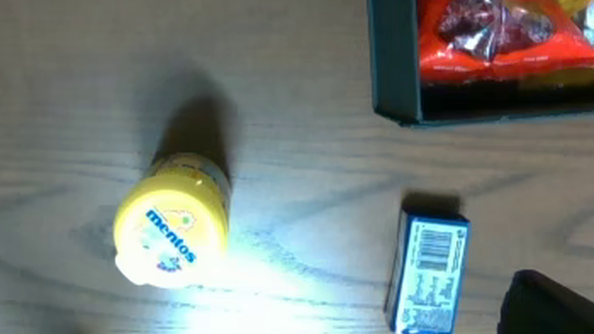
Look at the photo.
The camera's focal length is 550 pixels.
Determine whether the small blue box at pixel 431,248 must be displaced right or left in the image frame to align with the gripper.
(a) left
(b) right
a
Quick check: if the gripper pushes 12 centimeters straight ahead, do the fingertips go beyond the small blue box at pixel 431,248?
(a) Yes
(b) No
b
